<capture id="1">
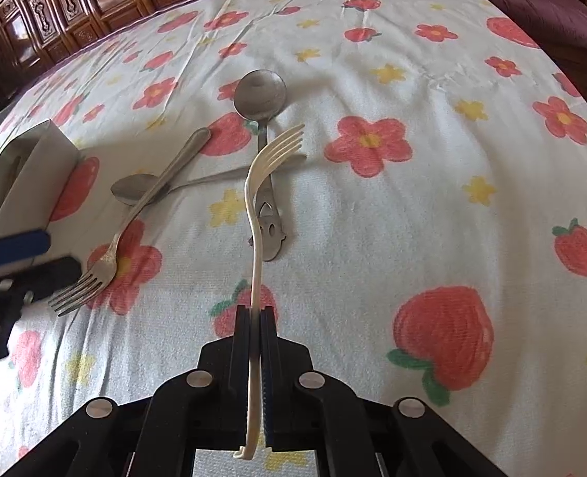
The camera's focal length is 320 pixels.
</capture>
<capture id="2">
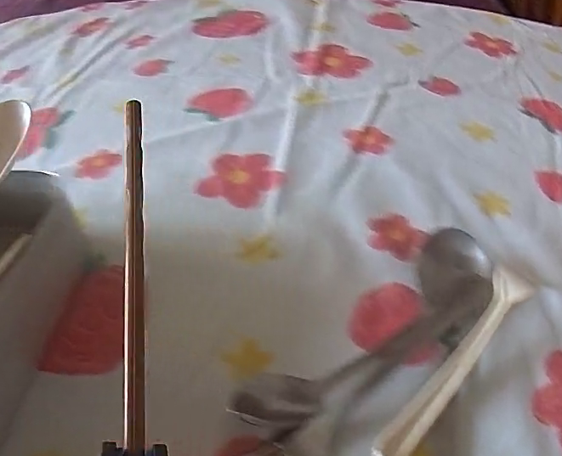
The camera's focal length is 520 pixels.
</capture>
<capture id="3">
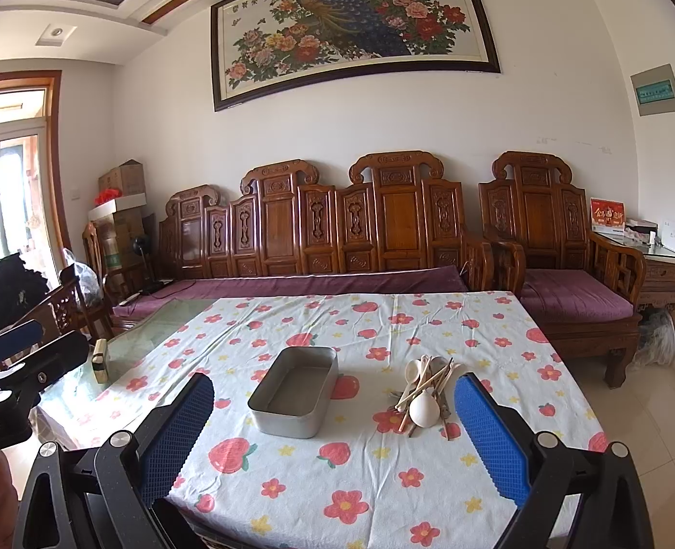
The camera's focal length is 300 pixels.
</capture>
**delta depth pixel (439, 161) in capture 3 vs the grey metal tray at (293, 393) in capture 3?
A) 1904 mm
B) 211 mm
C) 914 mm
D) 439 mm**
C) 914 mm

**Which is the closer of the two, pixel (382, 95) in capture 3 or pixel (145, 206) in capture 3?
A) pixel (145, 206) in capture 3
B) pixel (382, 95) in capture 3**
B) pixel (382, 95) in capture 3

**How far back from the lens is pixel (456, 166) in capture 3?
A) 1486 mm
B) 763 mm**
A) 1486 mm

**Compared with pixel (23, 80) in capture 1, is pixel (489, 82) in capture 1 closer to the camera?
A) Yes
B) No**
A) Yes

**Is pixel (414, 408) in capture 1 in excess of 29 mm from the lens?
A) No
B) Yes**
B) Yes

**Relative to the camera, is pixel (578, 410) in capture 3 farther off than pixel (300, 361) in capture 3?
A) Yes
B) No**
B) No

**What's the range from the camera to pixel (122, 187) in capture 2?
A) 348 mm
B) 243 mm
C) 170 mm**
A) 348 mm

